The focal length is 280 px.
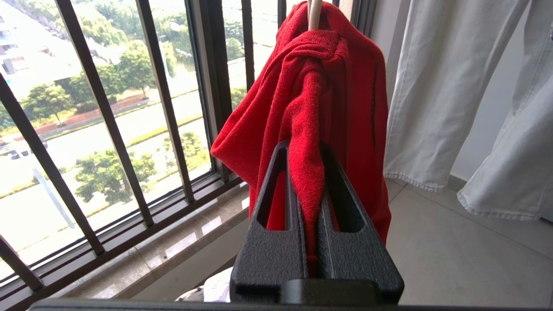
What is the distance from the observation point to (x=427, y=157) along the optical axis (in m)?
0.738

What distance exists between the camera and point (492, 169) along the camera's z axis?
61.3cm

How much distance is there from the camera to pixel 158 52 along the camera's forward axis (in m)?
0.600

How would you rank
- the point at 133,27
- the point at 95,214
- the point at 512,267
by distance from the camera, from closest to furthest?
the point at 133,27, the point at 95,214, the point at 512,267

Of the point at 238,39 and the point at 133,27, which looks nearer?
the point at 133,27

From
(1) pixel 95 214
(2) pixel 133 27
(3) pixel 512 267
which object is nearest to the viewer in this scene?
(2) pixel 133 27

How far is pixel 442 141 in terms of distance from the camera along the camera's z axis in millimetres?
690

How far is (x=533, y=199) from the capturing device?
60.6 cm

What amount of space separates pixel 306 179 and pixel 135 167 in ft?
2.321

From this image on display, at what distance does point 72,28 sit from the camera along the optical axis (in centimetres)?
47.4

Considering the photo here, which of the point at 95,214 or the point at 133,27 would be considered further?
the point at 95,214

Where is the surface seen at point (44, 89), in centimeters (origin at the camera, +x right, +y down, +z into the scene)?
(-41.4, -12.6, 49.6)

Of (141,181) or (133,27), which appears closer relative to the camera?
(133,27)

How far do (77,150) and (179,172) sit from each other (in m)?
0.249

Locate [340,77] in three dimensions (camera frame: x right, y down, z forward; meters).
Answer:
(0.024, -0.032, 0.107)

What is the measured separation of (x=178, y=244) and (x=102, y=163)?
0.983 ft

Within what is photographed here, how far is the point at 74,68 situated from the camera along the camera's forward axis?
515 mm

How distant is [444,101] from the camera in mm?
662

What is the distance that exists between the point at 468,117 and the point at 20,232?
1001 mm

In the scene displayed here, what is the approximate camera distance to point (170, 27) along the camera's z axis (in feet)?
2.088

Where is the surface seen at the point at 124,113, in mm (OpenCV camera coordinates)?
(-337, -103, 620)

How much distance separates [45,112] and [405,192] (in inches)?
53.48

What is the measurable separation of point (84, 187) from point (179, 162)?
0.218 metres
